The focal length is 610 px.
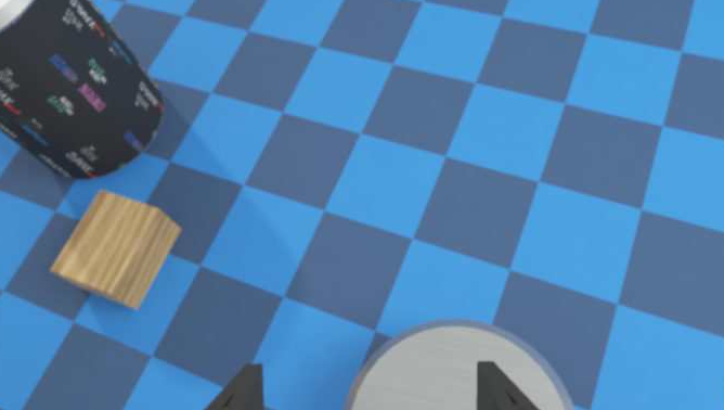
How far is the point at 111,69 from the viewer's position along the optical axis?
290 millimetres

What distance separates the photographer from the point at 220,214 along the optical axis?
1.010 ft

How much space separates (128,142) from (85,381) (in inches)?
4.67

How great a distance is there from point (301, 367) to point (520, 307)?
0.325ft

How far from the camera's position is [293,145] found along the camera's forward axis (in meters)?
0.319

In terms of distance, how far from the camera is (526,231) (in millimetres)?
276

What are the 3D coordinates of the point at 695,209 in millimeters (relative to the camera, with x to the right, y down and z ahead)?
(149, 2, 267)

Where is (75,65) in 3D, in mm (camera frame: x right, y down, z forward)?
(-126, -61, 270)

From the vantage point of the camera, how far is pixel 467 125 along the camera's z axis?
30.6cm

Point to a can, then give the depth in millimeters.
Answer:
[438, 394], 218 millimeters

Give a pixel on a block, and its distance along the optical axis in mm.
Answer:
[117, 248], 279 mm

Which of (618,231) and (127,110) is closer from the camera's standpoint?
(618,231)

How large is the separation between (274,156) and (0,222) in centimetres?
15.3

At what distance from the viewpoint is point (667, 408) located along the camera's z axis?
0.234 meters

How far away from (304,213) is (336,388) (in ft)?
0.284

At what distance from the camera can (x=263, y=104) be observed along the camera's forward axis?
334mm

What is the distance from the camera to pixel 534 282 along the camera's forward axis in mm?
265
